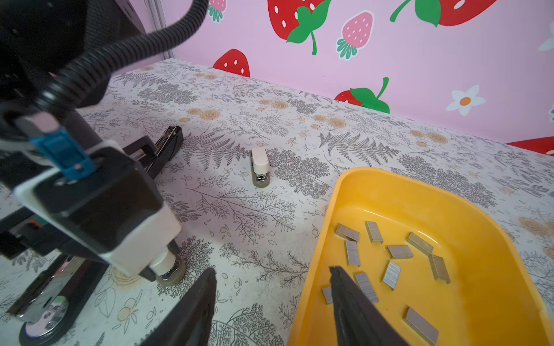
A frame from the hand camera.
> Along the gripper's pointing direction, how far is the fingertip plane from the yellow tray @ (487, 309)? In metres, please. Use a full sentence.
Measured along the approach axis, the fingertips are short of the yellow tray @ (487, 309) by 0.037 metres.
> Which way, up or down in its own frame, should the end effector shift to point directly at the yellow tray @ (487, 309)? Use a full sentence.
To aim directly at the yellow tray @ (487, 309), the end effector must shift, in its own frame, down.
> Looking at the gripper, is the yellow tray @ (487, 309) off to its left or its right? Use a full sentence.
Compared with the jaws, the yellow tray @ (487, 309) is off to the right.
